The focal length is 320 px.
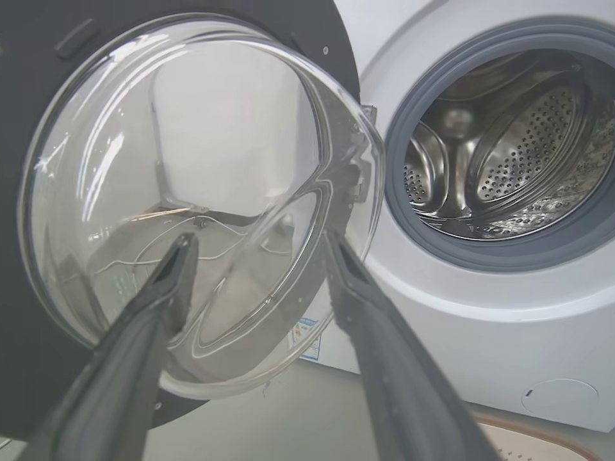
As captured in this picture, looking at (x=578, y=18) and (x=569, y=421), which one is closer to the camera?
(x=578, y=18)

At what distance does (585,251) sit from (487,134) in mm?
395

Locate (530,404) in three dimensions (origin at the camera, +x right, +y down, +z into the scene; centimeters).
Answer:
(40.5, 31.9, 61.6)

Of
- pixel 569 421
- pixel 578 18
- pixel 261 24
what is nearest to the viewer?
pixel 261 24

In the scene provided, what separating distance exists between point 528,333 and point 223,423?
1.812 feet

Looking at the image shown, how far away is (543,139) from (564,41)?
1.481 feet

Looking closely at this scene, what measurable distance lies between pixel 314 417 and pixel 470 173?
67.4cm

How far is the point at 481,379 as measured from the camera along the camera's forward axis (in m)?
0.61

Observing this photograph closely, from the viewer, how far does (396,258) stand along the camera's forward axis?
55.3cm

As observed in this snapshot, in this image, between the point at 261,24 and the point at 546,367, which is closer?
the point at 261,24

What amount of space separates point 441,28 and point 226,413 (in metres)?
0.72

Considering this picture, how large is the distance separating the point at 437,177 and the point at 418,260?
0.39 m

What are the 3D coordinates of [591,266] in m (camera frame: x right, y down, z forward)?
(0.411, 0.052, 0.495)

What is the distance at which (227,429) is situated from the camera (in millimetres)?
578

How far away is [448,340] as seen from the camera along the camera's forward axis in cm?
58.5

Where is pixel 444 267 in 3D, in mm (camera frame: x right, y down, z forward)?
(219, 60, 543)

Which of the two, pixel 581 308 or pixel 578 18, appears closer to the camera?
pixel 578 18

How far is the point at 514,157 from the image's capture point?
0.80 m

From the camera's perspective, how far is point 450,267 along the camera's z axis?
54.0cm

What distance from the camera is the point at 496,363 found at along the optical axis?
58.6 cm

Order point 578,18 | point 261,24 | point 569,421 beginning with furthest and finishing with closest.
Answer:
point 569,421
point 578,18
point 261,24

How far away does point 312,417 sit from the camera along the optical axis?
0.61m

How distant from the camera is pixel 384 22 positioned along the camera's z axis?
1.286ft
